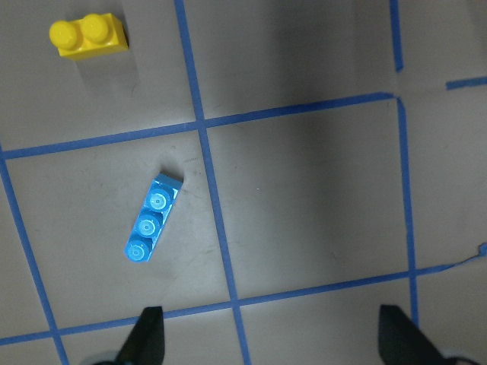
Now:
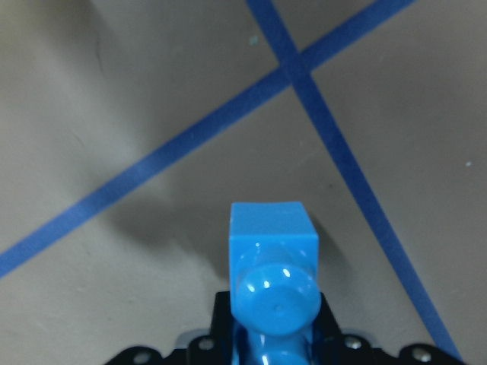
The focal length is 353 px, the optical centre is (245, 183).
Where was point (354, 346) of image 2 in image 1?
on the gripper
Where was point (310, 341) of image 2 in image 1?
on the gripper
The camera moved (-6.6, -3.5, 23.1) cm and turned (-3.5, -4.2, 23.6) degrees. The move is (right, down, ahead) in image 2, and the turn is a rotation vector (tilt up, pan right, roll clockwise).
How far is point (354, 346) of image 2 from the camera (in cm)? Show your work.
Same point in image 1: it moves with the camera, so can't triangulate
Depth by eye ≈ 11.1 cm
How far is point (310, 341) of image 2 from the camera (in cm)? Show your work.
Same point in image 1: it moves with the camera, so can't triangulate
Depth by eye ≈ 13.4 cm
